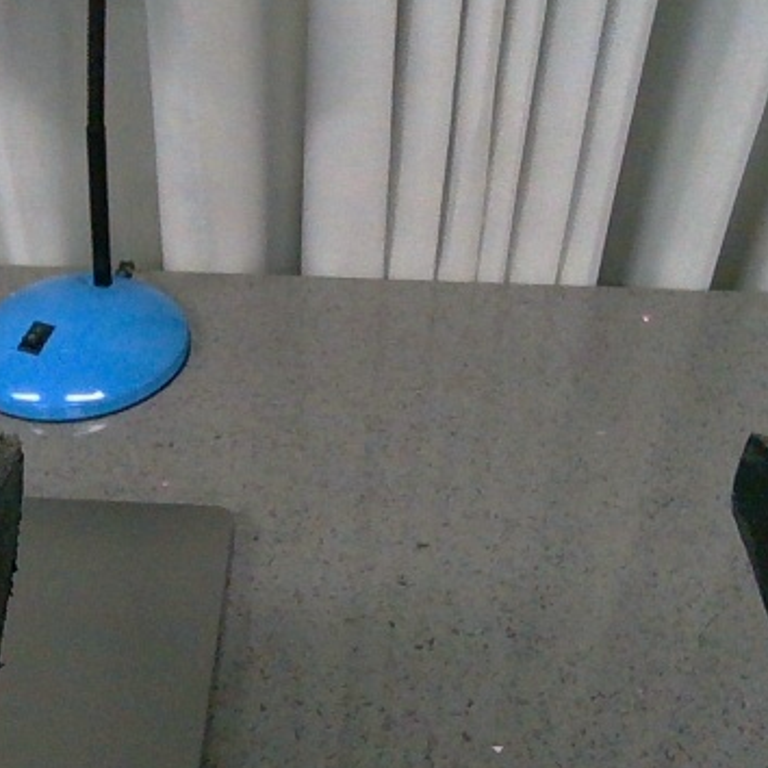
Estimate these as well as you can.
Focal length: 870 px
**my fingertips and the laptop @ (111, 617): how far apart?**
12.2 inches

